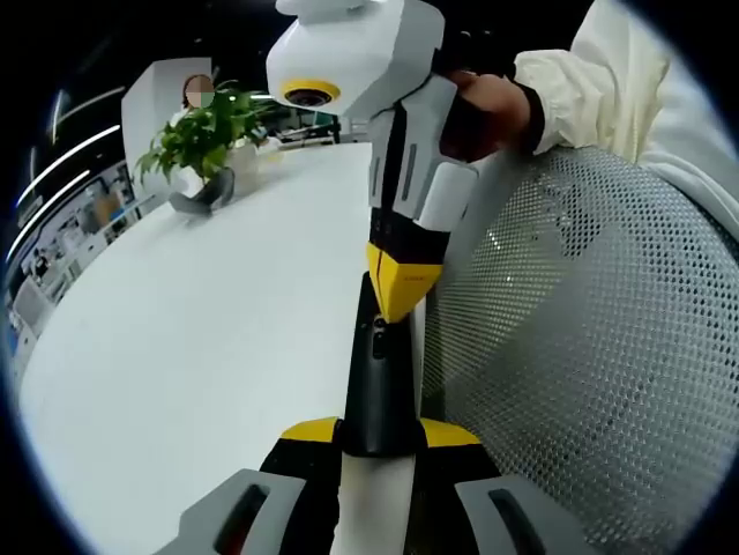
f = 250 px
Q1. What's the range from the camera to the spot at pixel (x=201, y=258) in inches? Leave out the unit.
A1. 11.1

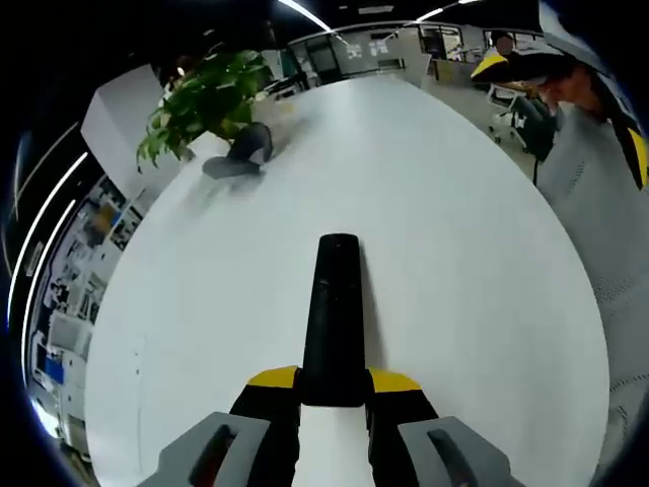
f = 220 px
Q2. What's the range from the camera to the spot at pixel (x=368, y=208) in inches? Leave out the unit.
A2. 9.6

